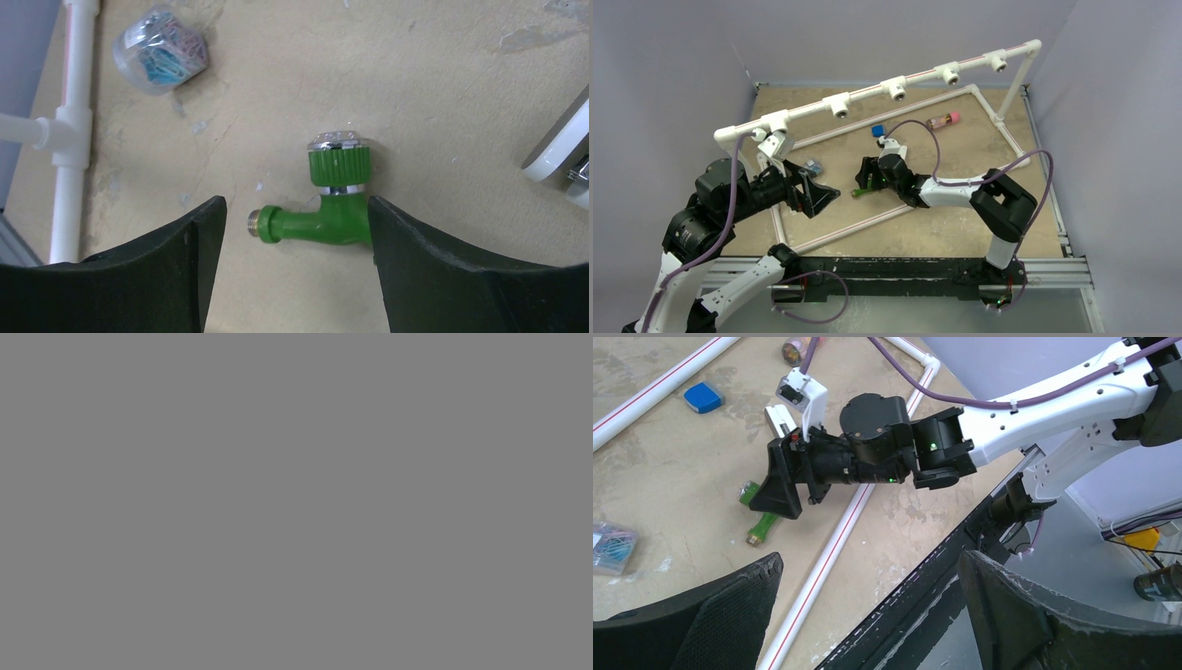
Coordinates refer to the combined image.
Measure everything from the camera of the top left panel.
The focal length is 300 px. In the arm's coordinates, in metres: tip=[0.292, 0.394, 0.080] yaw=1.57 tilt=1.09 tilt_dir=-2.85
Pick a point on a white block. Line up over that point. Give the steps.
White block: pixel (555, 149)
Going straight down, the gripper lands at: (328, 203)
Offset right in the image: about 0.111 m
Offset up in the image: about 0.023 m
Image right, in the arm's axes = (cos(yaw), sin(yaw)) = (cos(1.57), sin(1.57)) = (0.001, 1.000)
Image up, in the arm's axes = (-sin(yaw), cos(yaw)) = (-1.000, 0.001)
Move = offset right * image right + offset up * image up = 0.111 * (0.001, 1.000) + 0.023 * (-1.000, 0.001) = (-0.023, 0.111) m
Goal = tip + move = (0.292, 0.394) + (-0.023, 0.111) = (0.269, 0.505) m
Distance to move = sqrt((-0.023)^2 + 0.111^2) = 0.113 m
Lined up already (within 0.02 m)? 0.113 >= 0.02, so no
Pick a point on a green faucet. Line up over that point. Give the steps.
Green faucet: pixel (326, 226)
Going straight down, the gripper lands at: (328, 203)
Offset right in the image: about -0.002 m
Offset up in the image: about -0.014 m
Image right, in the arm's axes = (cos(yaw), sin(yaw)) = (cos(1.57), sin(1.57)) = (0.001, 1.000)
Image up, in the arm's axes = (-sin(yaw), cos(yaw)) = (-1.000, 0.001)
Move = offset right * image right + offset up * image up = -0.002 * (0.001, 1.000) + (-0.014) * (-1.000, 0.001) = (0.014, -0.002) m
Goal = tip + move = (0.292, 0.394) + (0.014, -0.002) = (0.306, 0.392) m
Distance to move = sqrt(0.014^2 + (-0.002)^2) = 0.014 m
Lined up already (within 0.02 m)? 0.014 < 0.02, so yes
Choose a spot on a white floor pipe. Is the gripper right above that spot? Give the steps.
White floor pipe: pixel (69, 138)
Going straight down, the gripper lands at: (328, 203)
Offset right in the image: about -0.293 m
Offset up in the image: about 0.070 m
Image right, in the arm's axes = (cos(yaw), sin(yaw)) = (cos(1.57), sin(1.57)) = (0.001, 1.000)
Image up, in the arm's axes = (-sin(yaw), cos(yaw)) = (-1.000, 0.001)
Move = offset right * image right + offset up * image up = -0.293 * (0.001, 1.000) + 0.070 * (-1.000, 0.001) = (-0.070, -0.293) m
Goal = tip + move = (0.292, 0.394) + (-0.070, -0.293) = (0.222, 0.101) m
Distance to move = sqrt((-0.070)^2 + (-0.293)^2) = 0.301 m
Lined up (within 0.02 m)? 0.301 >= 0.02, so no
